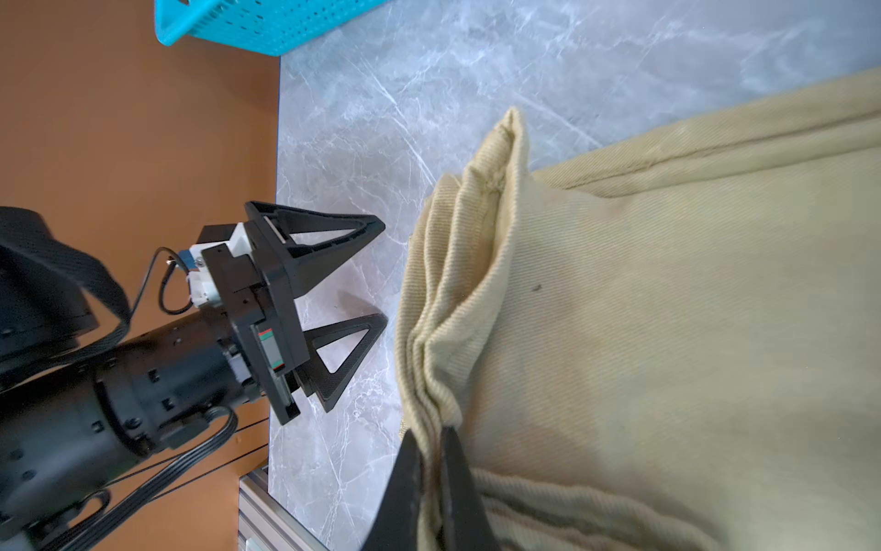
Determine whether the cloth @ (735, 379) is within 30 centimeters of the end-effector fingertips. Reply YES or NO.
YES
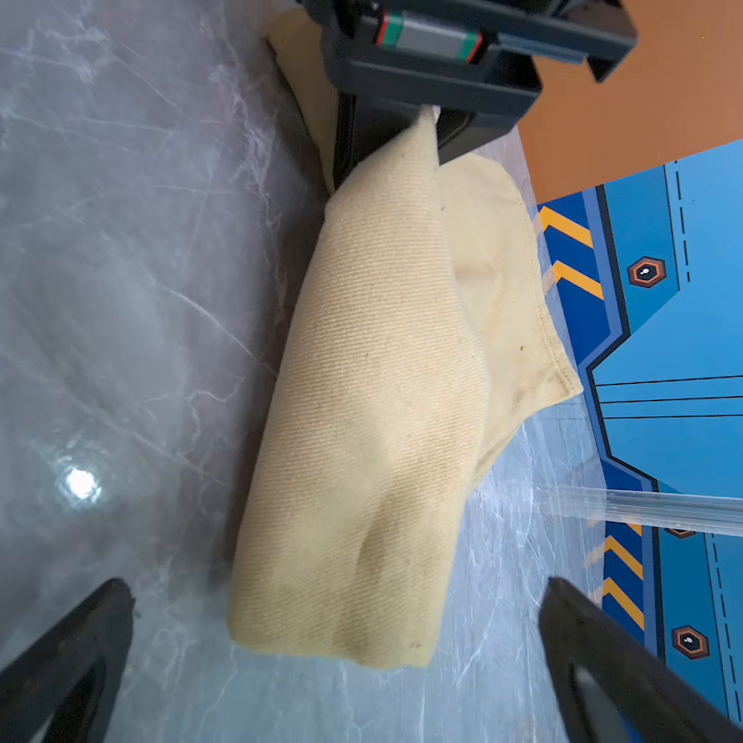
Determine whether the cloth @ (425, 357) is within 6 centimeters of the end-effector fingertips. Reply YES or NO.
NO
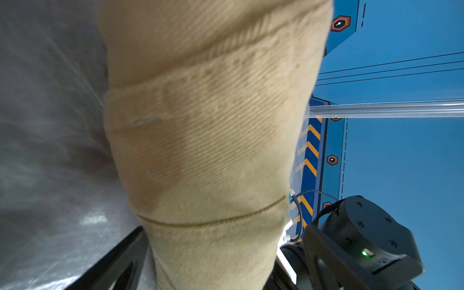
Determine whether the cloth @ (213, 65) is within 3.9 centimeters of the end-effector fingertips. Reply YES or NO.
NO
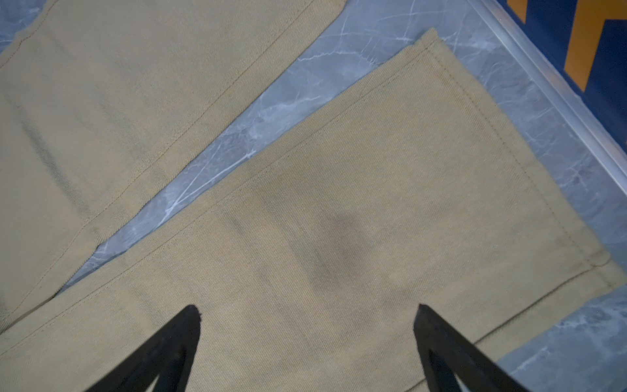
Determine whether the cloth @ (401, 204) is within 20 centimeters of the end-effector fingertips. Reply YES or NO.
YES
